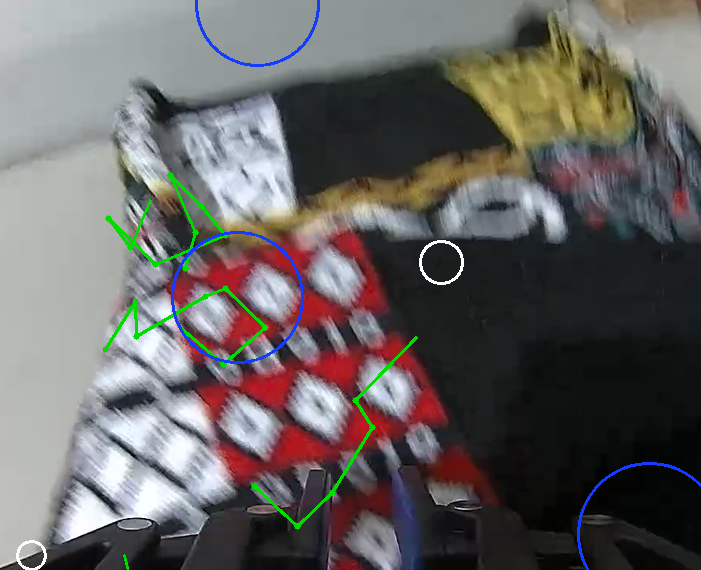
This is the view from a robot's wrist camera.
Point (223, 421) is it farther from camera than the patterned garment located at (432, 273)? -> No
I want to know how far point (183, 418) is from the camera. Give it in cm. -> Around 20.8 cm
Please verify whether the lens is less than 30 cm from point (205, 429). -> Yes
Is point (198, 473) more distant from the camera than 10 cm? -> Yes
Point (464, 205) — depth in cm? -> Around 34.9 cm
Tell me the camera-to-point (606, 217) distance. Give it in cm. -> Around 33.0 cm
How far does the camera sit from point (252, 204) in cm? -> Around 37.9 cm
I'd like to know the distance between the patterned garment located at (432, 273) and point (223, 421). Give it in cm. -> Around 10.5 cm
